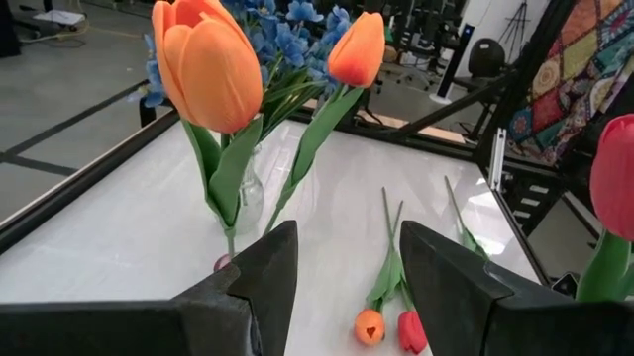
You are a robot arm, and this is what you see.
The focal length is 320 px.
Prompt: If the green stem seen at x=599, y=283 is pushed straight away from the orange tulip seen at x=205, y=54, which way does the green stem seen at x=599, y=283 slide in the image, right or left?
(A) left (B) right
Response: (B) right

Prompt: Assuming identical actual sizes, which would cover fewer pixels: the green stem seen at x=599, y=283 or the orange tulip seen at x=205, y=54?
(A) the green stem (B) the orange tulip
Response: (A) the green stem

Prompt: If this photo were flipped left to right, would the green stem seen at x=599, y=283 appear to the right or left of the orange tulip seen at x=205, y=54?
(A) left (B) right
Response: (A) left

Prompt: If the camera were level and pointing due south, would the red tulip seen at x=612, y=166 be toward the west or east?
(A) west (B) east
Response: (A) west

